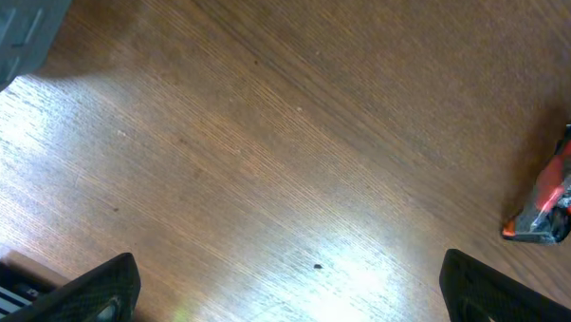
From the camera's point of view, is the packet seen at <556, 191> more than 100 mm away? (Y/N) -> Y
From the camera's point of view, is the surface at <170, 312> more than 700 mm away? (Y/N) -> N
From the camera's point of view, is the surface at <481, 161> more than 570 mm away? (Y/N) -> N
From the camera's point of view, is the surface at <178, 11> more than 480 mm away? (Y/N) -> N
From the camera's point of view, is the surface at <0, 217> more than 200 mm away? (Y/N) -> Y
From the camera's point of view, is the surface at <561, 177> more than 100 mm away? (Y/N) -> Y
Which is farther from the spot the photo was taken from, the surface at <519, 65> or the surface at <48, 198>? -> surface at <48, 198>
